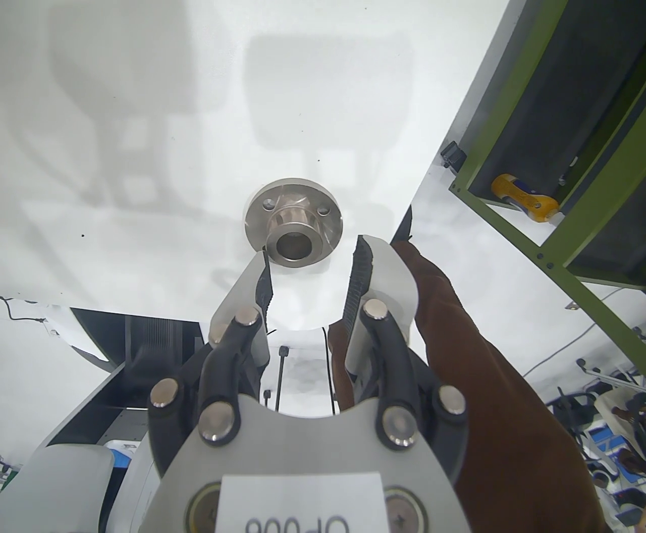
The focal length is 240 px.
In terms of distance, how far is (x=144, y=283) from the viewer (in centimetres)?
17.0

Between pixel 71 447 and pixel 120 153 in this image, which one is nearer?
pixel 120 153

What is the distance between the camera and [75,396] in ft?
4.353

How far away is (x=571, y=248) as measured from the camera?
0.377 metres

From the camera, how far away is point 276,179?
4.98 inches

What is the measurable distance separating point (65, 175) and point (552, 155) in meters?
0.979

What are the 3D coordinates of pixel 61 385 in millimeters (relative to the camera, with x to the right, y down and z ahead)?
(-1420, 718, 1266)

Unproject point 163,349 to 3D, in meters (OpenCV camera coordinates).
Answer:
(-0.413, 0.251, 0.661)

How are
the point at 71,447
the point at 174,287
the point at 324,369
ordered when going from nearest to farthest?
the point at 174,287
the point at 71,447
the point at 324,369

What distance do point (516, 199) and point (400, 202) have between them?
677mm

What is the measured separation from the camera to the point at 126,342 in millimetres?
669

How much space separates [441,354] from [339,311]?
1.337ft

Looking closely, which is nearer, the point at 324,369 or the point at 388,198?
the point at 388,198

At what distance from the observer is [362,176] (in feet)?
0.419

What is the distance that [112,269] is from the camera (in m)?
0.160

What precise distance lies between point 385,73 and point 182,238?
0.451 feet

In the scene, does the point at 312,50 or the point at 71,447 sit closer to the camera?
the point at 312,50

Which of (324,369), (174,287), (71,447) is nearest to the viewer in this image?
(174,287)

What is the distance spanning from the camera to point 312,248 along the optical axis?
0.428ft

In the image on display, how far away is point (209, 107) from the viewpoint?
104 millimetres

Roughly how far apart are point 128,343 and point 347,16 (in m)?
0.858

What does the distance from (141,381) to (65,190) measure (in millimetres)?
745

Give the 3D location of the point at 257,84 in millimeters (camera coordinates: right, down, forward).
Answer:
(-23, -73, 100)
